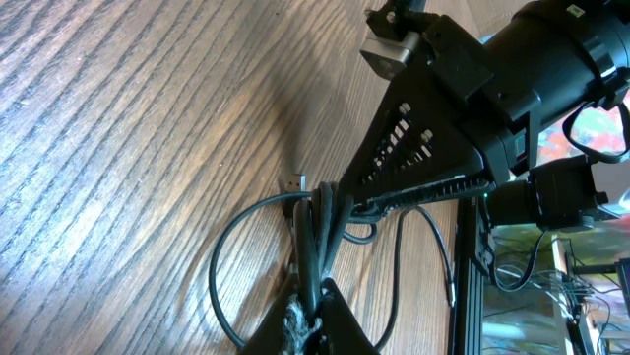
nearest to cam (the point at (471, 321)|the point at (556, 326)): the point at (471, 321)
camera depth of the point at (403, 262): 33 centimetres
range to the point at (16, 33): 13 centimetres
more remote of the point at (596, 28) and the point at (273, 46): the point at (273, 46)
the point at (483, 248) distance to camera: 44 centimetres
3D dist the point at (471, 321) to the point at (403, 262): 15 centimetres
